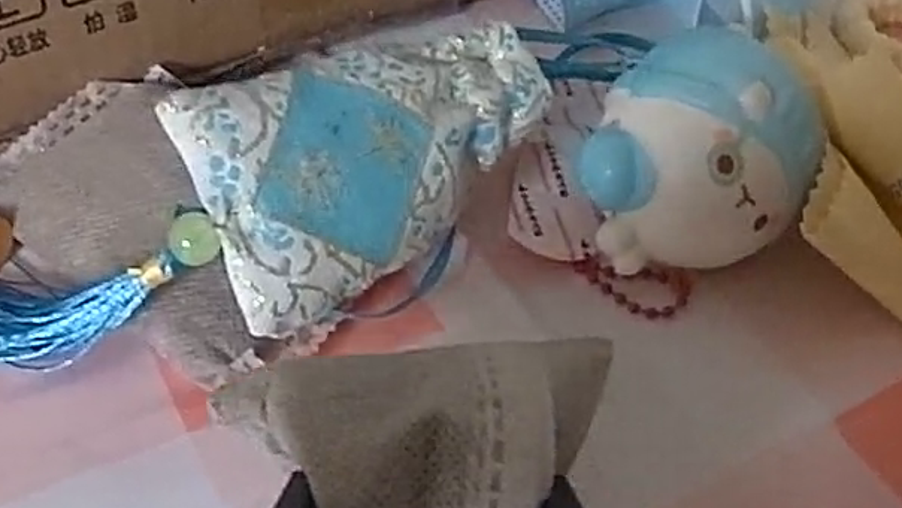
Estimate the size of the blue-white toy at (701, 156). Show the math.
Actual span ~ 4.6 cm
Endpoints: (672, 38), (727, 263)
Span in the image = sqrt((727 - 672)**2 + (263 - 38)**2) = 232 px
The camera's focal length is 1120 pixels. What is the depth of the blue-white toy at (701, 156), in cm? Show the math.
Distance = focal length * actual span / span in the image = 1120 * 4.6 / 232 = 22.2 cm
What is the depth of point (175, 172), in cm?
22.5
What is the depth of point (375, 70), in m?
0.213
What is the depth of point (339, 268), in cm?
20.4
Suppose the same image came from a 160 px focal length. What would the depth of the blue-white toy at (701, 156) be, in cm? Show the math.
Distance = focal length * actual span / span in the image = 160 * 4.6 / 232 = 3.2 cm
